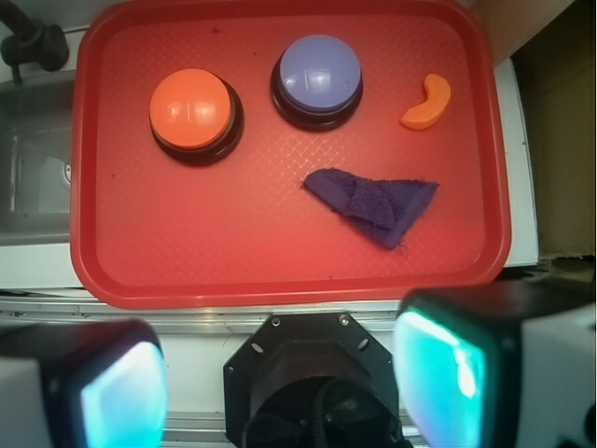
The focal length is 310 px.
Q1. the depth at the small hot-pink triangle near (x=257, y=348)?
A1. not in the image

Q2. Kindly provide the distance between the surface at (x=584, y=74) and the surface at (x=315, y=28).
A2. 9.7 inches

Q3. What depth does the camera see the surface at (x=475, y=250) at?
A3. 11.1 inches

Q4. Along the viewing direction, how far away is the purple button?
A4. 9.9 inches

